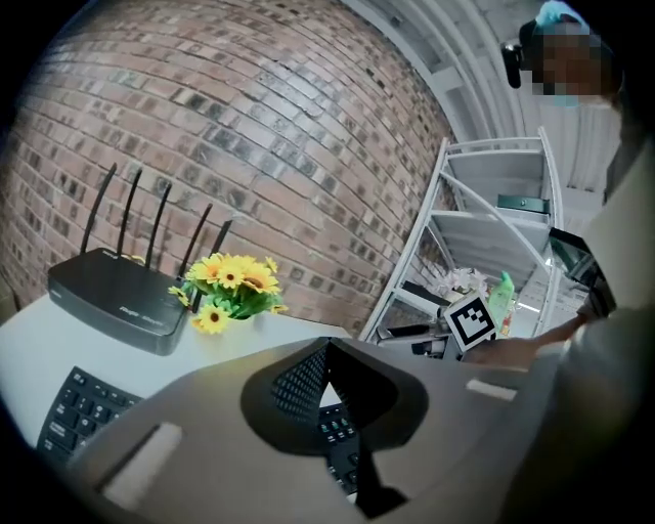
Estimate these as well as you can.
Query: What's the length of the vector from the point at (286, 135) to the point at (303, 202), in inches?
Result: 8.1 inches
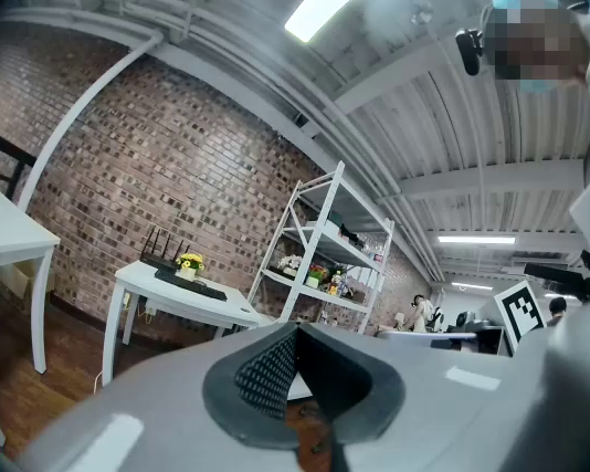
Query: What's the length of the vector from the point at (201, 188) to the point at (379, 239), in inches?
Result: 102.1 inches
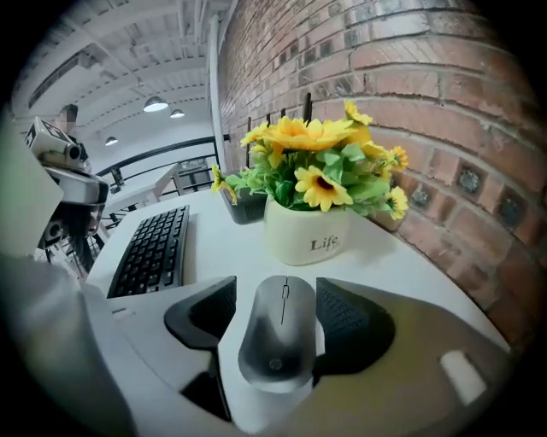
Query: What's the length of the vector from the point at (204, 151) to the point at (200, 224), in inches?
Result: 76.6 inches
